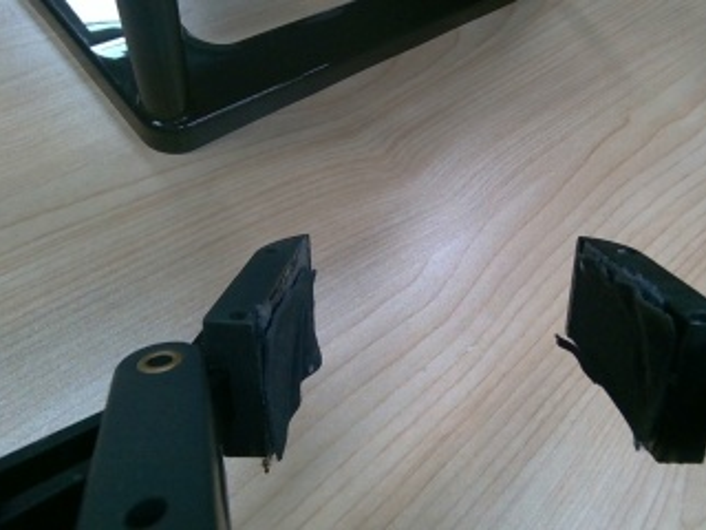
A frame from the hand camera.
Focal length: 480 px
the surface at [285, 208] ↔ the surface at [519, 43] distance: 17.0 centimetres
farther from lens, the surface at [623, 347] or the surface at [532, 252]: The surface at [532, 252]
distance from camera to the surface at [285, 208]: 18.2 centimetres
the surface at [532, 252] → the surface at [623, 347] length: 12.1 centimetres
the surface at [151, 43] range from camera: 14.9 centimetres
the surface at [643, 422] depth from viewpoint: 7.4 centimetres
